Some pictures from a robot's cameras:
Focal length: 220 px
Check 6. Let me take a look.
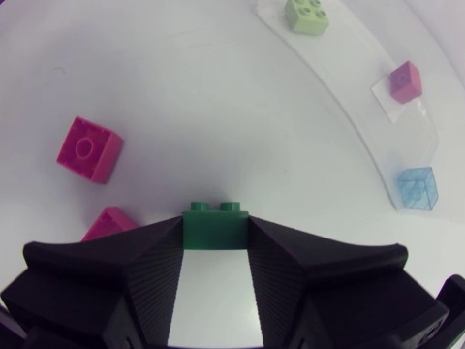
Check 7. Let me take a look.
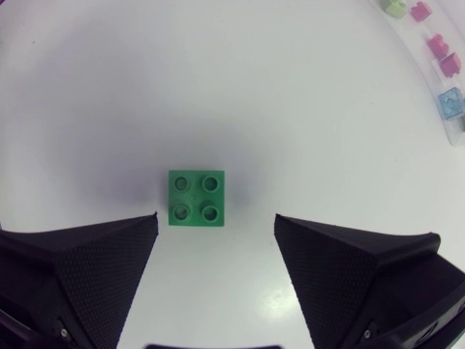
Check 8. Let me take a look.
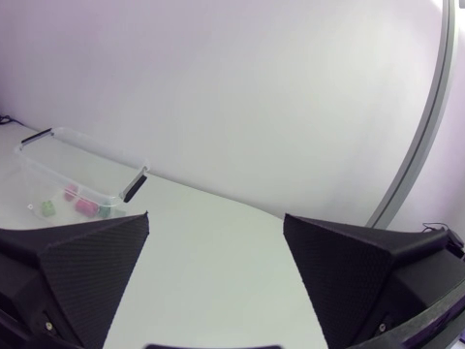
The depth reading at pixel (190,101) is 25.9 inches.
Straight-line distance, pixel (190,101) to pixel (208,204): 13.4 inches.
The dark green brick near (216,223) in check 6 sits 3.8 inches from the camera.
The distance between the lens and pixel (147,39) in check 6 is 5.6 inches.
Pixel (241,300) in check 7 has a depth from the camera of 5.3 inches.
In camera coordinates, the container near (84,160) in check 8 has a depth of 18.2 inches.
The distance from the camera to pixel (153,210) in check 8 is 23.2 inches.
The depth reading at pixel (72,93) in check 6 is 5.1 inches.
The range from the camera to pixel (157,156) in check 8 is 29.0 inches.
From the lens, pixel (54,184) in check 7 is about 5.1 inches away.
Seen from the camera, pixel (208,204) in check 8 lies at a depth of 28.6 inches.
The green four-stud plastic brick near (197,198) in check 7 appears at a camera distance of 4.7 inches.
